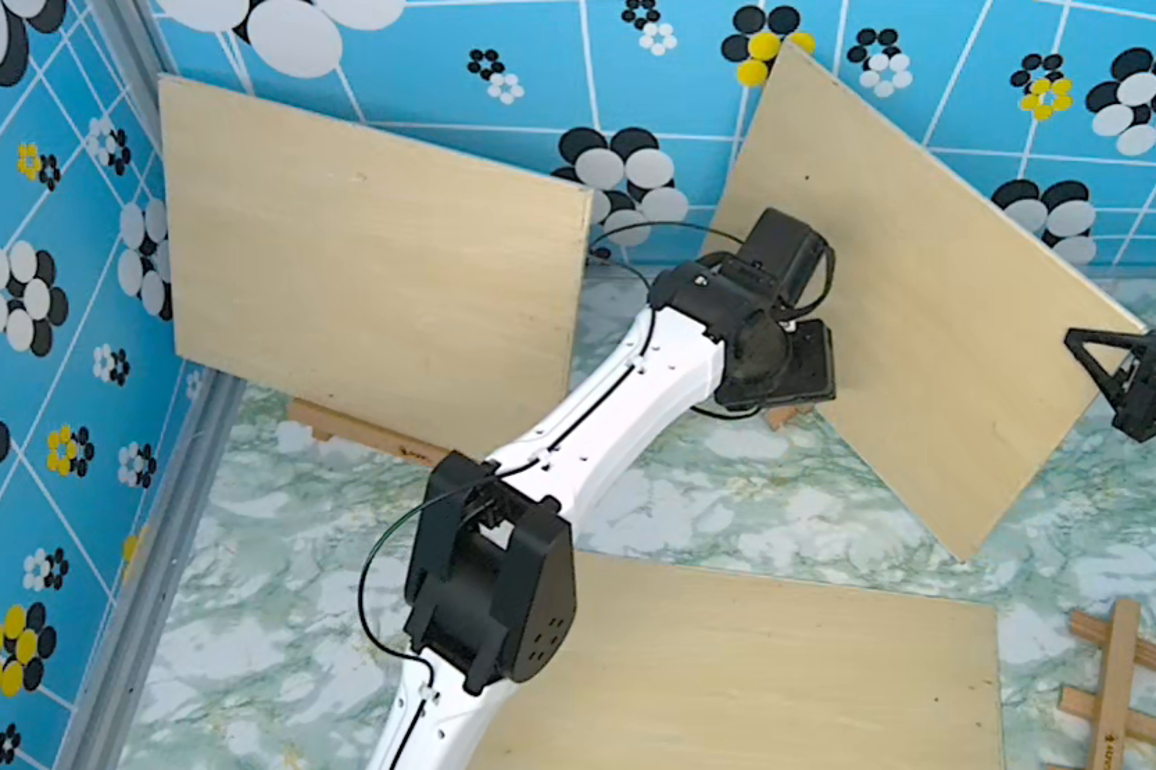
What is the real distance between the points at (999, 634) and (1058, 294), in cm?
32.5
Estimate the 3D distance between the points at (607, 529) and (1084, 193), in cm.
67.9
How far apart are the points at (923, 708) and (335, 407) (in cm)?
63.3
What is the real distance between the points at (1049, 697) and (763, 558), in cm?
28.1
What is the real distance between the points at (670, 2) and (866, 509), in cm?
54.1
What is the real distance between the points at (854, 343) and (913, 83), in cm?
30.4
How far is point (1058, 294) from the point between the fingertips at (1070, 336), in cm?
3.9
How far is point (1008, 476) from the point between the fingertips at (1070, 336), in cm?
13.8
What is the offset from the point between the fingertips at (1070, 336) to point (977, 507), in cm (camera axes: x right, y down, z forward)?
-4.9, 15.2, 8.9
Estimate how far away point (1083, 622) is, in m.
0.93
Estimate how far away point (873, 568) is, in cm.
98.0
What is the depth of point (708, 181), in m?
1.15
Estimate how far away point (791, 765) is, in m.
0.86
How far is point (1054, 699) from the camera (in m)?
0.90
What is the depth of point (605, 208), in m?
1.21
